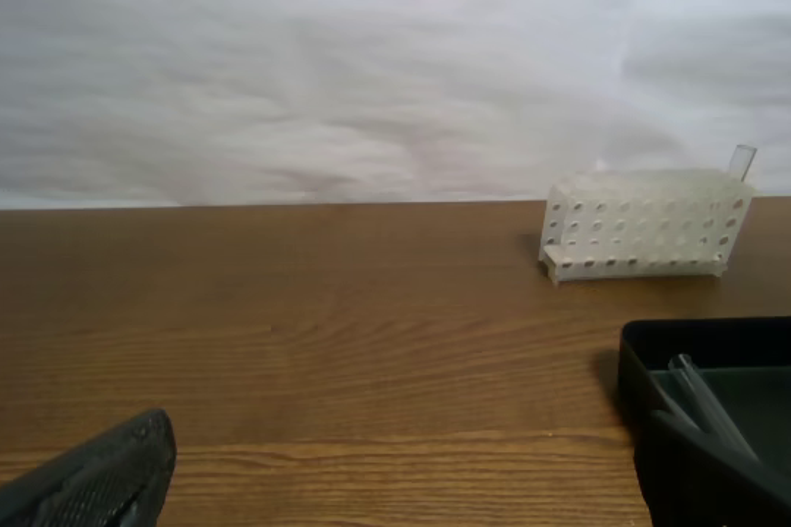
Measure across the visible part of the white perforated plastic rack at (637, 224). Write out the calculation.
Physical span ≈ 18.8 cm
Edges: (545, 219), (745, 210)
Span in the image = sqrt((745 - 545)^2 + (219 - 210)^2) = 200 px
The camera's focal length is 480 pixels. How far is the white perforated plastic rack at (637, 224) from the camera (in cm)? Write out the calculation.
Distance = focal length * physical span / span in the image = 480 * 18.8 / 200 = 45.1 cm
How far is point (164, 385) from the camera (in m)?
0.348
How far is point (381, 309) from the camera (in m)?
0.430
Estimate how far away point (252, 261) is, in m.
0.506
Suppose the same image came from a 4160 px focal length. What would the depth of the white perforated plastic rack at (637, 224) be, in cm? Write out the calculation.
Distance = focal length * physical span / span in the image = 4160 * 18.8 / 200 = 391.0 cm
